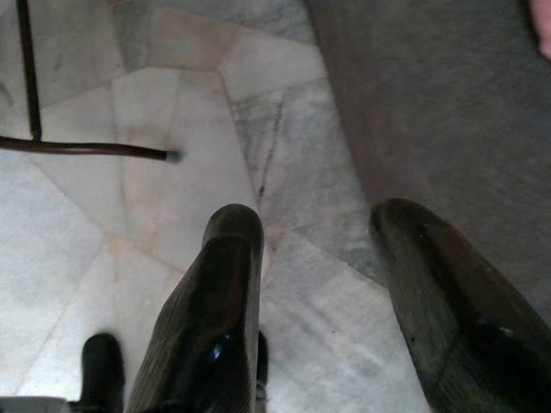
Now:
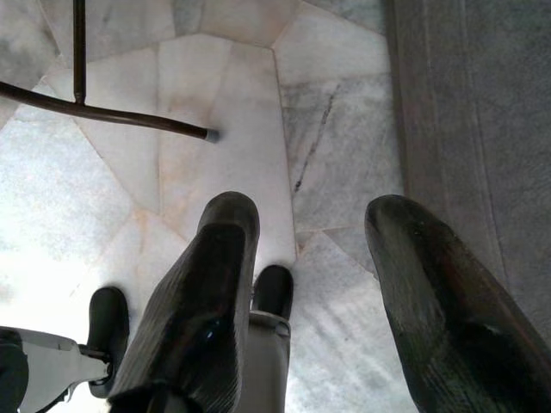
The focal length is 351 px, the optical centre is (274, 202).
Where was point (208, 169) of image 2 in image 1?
[173, 189]
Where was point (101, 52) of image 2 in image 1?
[55, 96]
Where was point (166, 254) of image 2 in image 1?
[142, 278]
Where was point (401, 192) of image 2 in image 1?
[358, 181]
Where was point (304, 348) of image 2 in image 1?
[294, 348]
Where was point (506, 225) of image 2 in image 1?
[429, 158]
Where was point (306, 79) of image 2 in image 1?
[253, 93]
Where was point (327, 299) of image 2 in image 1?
[308, 296]
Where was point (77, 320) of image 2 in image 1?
[57, 363]
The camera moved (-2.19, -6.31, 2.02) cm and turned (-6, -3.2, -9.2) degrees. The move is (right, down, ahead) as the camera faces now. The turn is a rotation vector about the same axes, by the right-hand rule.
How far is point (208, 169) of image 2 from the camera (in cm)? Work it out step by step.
In image 1: (173, 189)
Lens distortion: small
Without the rotation = (173, 189) rotated by (6, 3.2, 9.2) degrees = (199, 138)
Disparity in y = 138 − 169 = -31 px
Pixels from centre = 138 − 202 = -64 px
Depth = (focal length × move down − pixels from centre × move ahead) / disparity = (351 × (-6.31) − (-64) × 2.02) / (-31) = (-2214.81 − (-129.28)) / (-31) = -2085.53 / (-31) = 67.3 cm
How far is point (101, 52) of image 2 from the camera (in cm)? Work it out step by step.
In image 1: (55, 96)
Lens distortion: small
Without the rotation = (55, 96) rotated by (6, 3.2, 9.2) degrees = (95, 26)
Disparity in y = 26 − 52 = -26 px
Pixels from centre = 26 − 202 = -176 px
Depth = (focal length × move down − pixels from centre × move ahead) / disparity = (351 × (-6.31) − (-176) × 2.02) / (-26) = (-2214.81 − (-355.52)) / (-26) = -1859.29 / (-26) = 71.5 cm
